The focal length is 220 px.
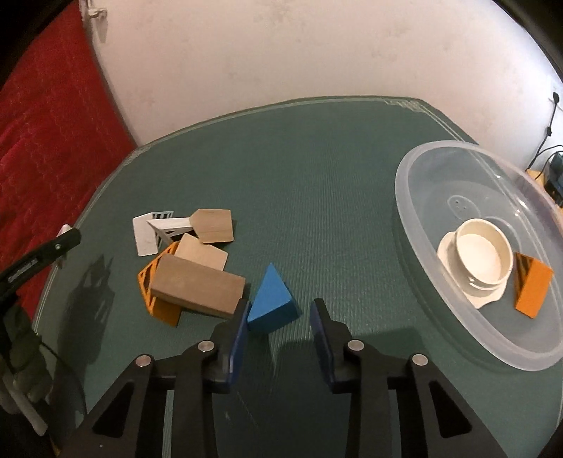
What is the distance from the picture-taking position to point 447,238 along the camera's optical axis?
0.126 metres

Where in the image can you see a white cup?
(482, 255)

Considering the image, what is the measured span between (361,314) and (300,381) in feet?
0.176

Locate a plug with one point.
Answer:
[556,97]

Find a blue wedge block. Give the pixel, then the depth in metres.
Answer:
(271, 301), 0.108 metres

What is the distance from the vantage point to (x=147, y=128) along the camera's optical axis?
0.480 meters

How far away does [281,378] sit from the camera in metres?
0.108

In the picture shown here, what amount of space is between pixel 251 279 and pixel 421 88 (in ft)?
1.744

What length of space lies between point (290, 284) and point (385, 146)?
8.26 inches

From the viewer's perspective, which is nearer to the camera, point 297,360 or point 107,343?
point 297,360

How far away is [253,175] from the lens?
0.232 m

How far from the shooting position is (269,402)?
10.0 cm

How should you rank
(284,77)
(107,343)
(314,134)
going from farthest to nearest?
(284,77), (314,134), (107,343)

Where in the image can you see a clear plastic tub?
[415, 197]

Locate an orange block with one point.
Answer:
(531, 285)

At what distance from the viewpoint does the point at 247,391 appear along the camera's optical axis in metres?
0.105

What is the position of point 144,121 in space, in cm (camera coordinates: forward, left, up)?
(46.1, 40.5, 37.1)

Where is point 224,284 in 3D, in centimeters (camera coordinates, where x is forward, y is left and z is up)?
(13.4, 3.8, -2.3)

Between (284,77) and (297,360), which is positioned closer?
(297,360)

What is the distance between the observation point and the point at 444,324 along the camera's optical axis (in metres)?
0.102

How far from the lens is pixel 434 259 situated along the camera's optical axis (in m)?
0.095

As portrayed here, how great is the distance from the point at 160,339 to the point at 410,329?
6.75 inches
